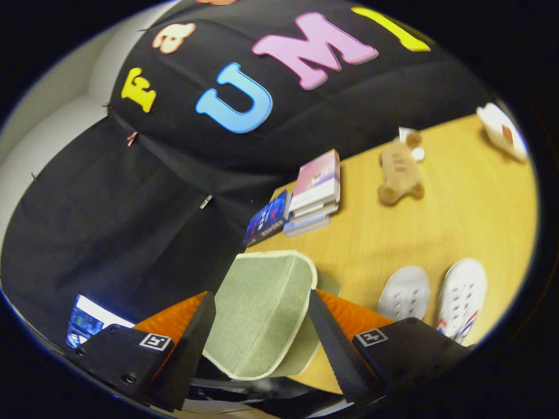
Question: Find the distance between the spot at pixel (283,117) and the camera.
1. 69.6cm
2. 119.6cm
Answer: 1. 69.6cm

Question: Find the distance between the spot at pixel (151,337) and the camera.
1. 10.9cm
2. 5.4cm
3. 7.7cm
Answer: 2. 5.4cm

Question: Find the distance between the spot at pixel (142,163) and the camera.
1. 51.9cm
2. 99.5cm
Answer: 2. 99.5cm

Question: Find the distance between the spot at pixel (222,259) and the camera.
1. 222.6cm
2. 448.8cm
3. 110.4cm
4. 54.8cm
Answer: 3. 110.4cm

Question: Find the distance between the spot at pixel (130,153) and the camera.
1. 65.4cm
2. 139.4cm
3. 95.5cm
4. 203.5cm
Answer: 3. 95.5cm

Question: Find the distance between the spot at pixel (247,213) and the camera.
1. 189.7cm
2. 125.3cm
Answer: 2. 125.3cm

